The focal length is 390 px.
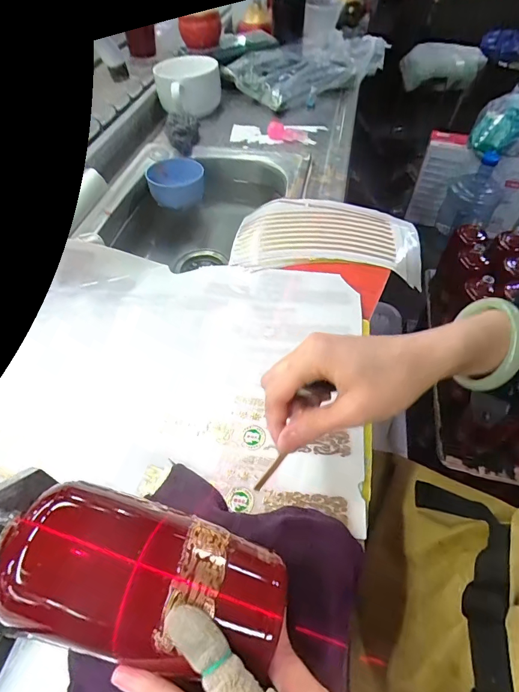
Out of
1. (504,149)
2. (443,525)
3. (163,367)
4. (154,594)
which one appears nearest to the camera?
(154,594)

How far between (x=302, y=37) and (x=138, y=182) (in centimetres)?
71.7

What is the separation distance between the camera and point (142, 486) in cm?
36.0

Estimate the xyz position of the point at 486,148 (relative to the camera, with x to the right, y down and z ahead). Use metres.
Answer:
(0.944, -0.824, 1.621)

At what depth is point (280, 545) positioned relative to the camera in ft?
0.935

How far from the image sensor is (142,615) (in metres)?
0.214

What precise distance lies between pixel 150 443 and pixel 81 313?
226 millimetres

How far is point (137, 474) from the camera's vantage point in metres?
0.371

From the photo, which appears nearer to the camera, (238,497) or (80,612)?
(80,612)

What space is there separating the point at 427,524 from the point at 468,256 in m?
0.740

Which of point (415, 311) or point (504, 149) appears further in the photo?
point (504, 149)

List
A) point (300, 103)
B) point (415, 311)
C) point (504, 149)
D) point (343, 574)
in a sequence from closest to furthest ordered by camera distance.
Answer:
point (343, 574), point (300, 103), point (415, 311), point (504, 149)

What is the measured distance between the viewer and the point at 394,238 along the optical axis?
0.585m

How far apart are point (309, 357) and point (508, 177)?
72.23 inches

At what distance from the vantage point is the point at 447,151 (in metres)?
1.634

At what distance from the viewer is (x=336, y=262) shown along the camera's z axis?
554 millimetres

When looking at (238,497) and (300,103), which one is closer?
(238,497)

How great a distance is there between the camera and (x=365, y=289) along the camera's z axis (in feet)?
1.728

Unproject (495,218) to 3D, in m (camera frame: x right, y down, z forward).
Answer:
(1.095, -0.591, 1.802)

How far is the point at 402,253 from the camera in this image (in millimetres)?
569

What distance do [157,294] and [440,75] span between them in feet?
7.887

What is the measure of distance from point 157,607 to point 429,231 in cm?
178.9

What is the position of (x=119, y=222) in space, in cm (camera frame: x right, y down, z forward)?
(-24.6, -21.7, 68.3)
